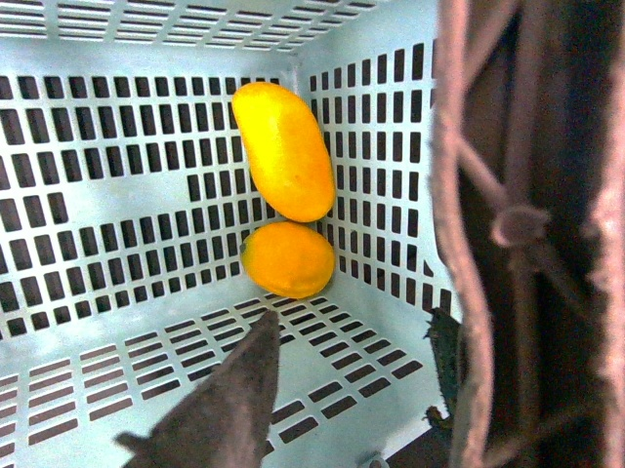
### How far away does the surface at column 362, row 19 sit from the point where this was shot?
25.2 cm

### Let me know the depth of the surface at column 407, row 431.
23.0 cm

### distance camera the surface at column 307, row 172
29.7 cm

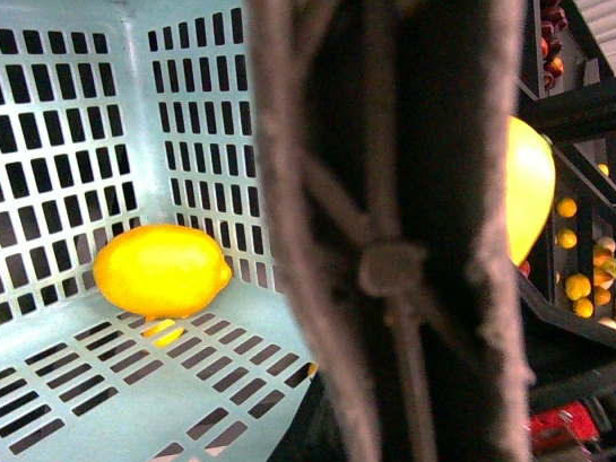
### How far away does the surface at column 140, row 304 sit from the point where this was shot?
28.6 cm

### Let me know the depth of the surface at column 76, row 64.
27.4 cm

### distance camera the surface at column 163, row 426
22.6 cm

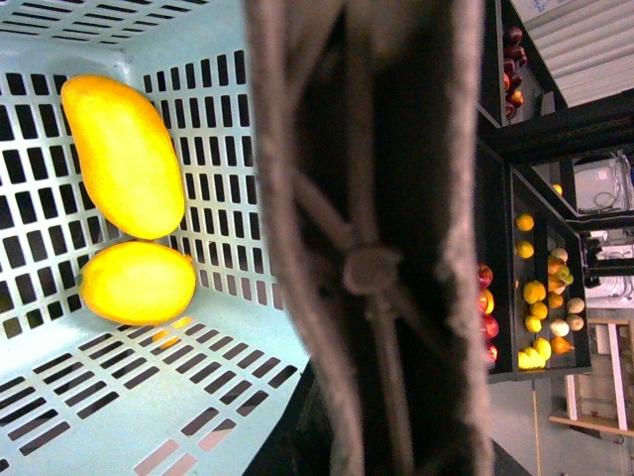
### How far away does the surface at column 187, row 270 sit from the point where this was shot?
30.4 cm

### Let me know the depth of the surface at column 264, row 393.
23.2 cm

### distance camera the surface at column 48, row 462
19.3 cm

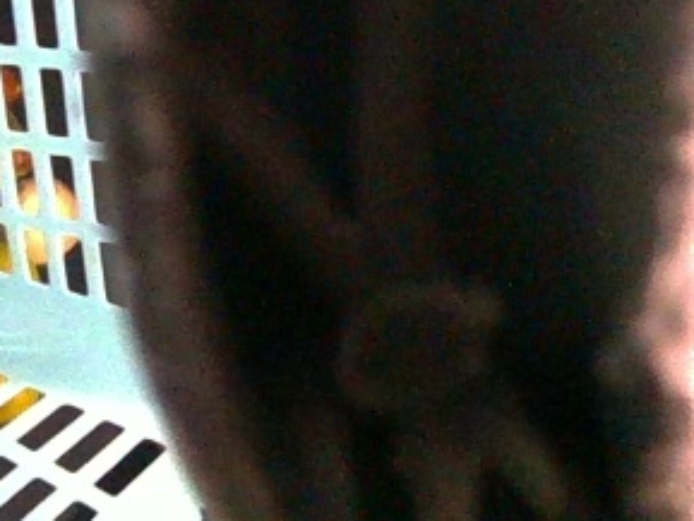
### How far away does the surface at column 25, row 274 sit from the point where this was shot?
29.0 cm

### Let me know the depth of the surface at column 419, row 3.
7.3 cm

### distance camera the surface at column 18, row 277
29.2 cm

